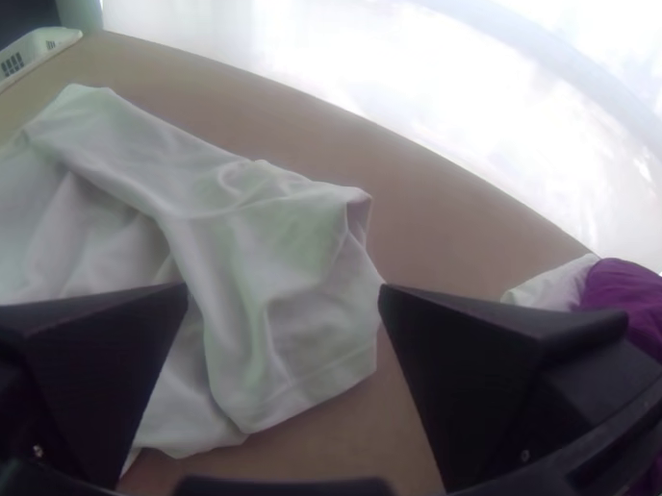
> How far does the spot at pixel <157, 45> lie from the point of view of this shot?
A. 0.93 m
B. 0.50 m
B.
> Please tell me the depth of the spot at pixel <255, 0> as seen from the camera.
A. 0.57 m
B. 1.23 m
C. 0.26 m
A.
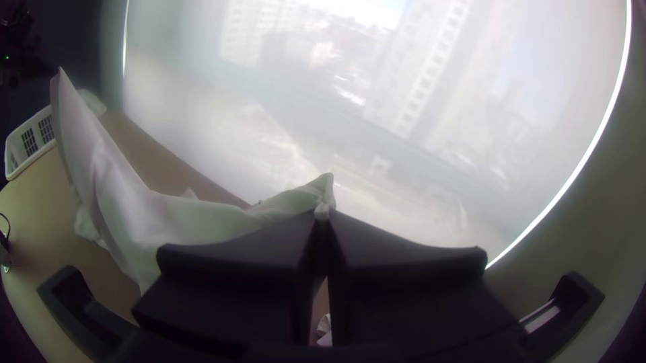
> How far does the spot at pixel <187, 83> lie from the point of view of this shot?
A. 1.27 m
B. 0.71 m
B.
> Please tell me the depth of the spot at pixel <350, 185> as seen from the camera.
A. 0.31 m
B. 0.46 m
C. 0.68 m
D. 0.99 m
C.
